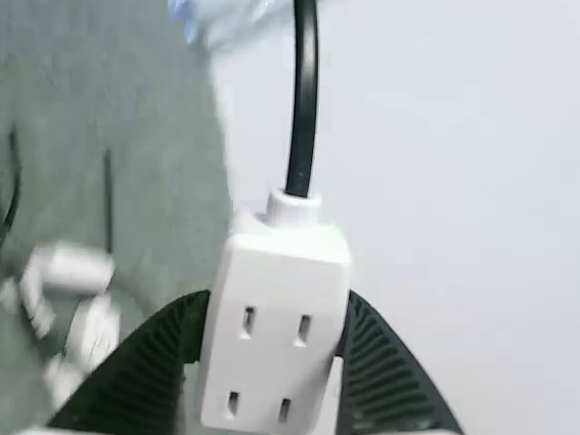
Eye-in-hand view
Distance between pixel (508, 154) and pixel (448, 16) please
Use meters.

0.180 metres

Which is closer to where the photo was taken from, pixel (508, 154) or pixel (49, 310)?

pixel (49, 310)

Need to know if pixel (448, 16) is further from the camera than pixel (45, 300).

yes

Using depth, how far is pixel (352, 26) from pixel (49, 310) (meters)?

0.468 metres

